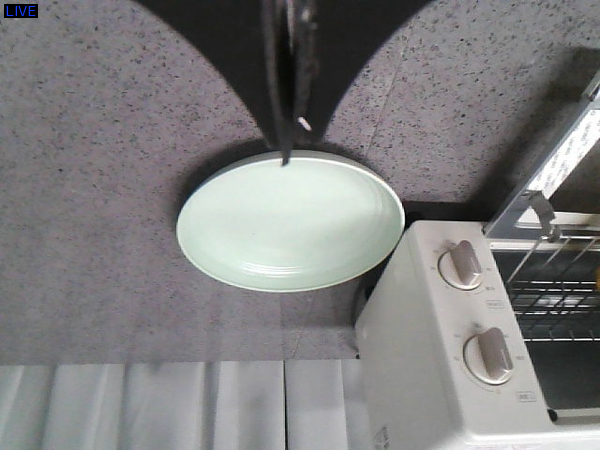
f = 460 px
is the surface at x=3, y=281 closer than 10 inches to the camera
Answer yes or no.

no

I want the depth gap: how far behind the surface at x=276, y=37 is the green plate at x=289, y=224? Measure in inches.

approximately 14.0 inches

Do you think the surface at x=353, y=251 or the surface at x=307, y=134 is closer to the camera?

the surface at x=307, y=134

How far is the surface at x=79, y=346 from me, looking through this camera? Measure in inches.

approximately 24.6 inches

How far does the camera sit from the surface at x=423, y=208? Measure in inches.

approximately 16.8 inches

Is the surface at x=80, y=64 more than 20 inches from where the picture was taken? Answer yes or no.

no

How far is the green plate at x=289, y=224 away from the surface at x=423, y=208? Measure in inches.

approximately 4.9 inches

